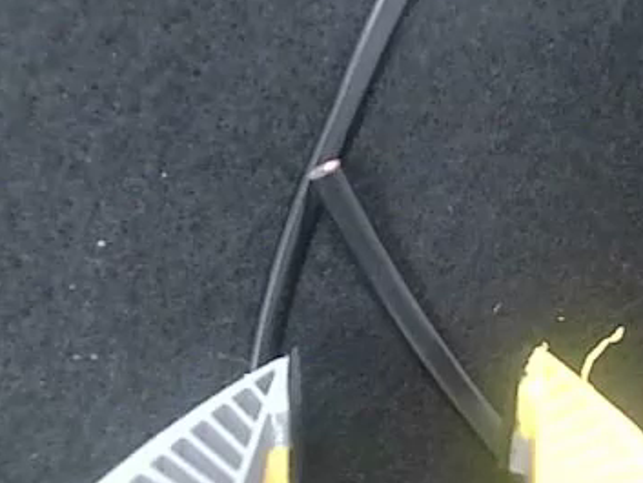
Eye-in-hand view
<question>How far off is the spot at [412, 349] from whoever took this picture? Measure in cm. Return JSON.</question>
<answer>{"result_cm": 13.3}</answer>
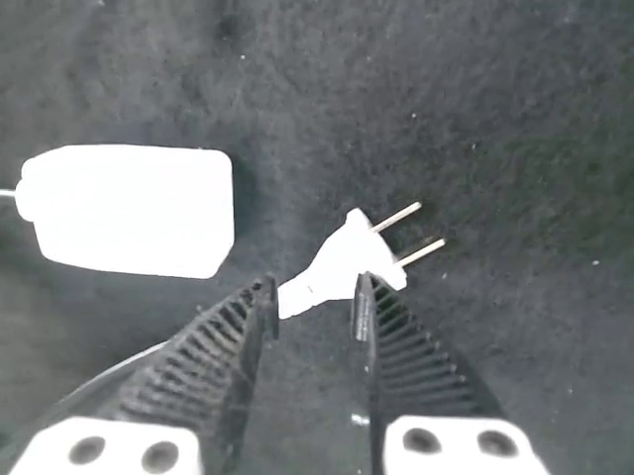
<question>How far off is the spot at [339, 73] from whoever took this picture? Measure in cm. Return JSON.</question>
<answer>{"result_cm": 10.9}</answer>
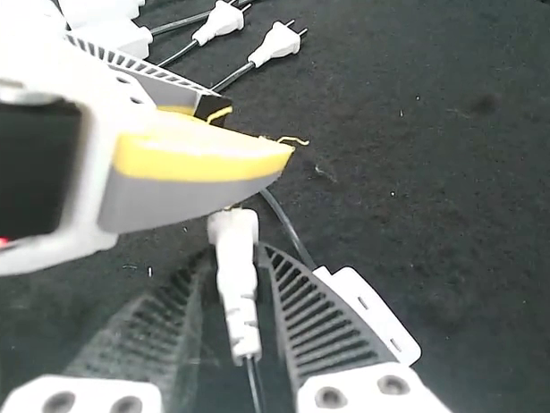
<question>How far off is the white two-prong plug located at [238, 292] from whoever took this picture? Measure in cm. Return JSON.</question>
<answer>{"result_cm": 11.3}</answer>
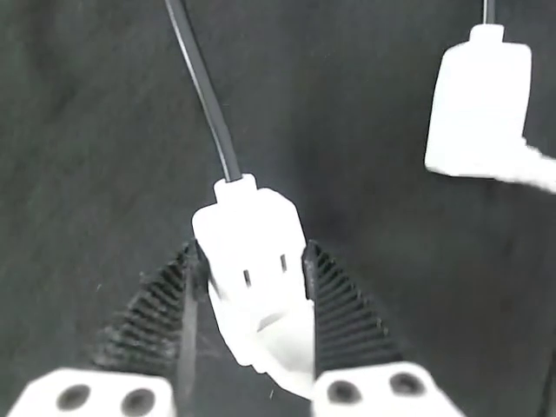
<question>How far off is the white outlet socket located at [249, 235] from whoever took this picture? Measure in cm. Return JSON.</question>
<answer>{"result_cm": 12.3}</answer>
